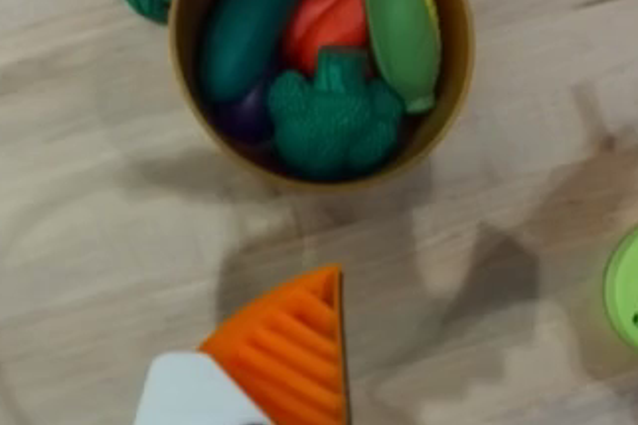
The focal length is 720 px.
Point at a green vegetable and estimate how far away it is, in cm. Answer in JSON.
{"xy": [334, 113], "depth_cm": 34.2}
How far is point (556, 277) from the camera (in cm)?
44.4
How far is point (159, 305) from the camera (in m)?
0.419
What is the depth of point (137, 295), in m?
0.417
